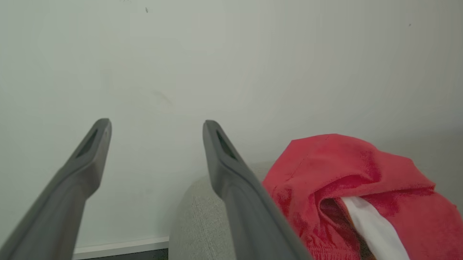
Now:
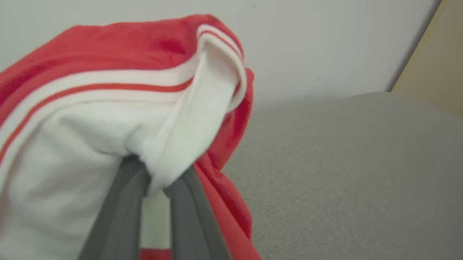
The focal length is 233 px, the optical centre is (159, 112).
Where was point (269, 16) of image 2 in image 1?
[398, 41]
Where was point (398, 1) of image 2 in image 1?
out of view
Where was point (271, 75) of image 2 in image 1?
[401, 101]
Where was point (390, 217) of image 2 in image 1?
out of view
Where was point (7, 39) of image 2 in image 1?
[171, 60]
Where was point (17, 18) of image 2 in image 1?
[182, 43]
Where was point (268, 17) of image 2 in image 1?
[398, 41]
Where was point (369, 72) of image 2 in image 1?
out of view
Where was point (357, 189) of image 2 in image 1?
out of view
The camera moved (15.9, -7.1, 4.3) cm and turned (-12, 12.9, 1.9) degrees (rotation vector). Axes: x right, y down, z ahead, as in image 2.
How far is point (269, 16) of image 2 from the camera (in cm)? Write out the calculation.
In image 1: (398, 41)
Lens distortion: too large to triangulate
Estimated depth ≈ 47.1 cm
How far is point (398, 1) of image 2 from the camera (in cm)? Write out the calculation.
In image 1: out of view, so can't triangulate
Estimated depth ≈ 56.1 cm
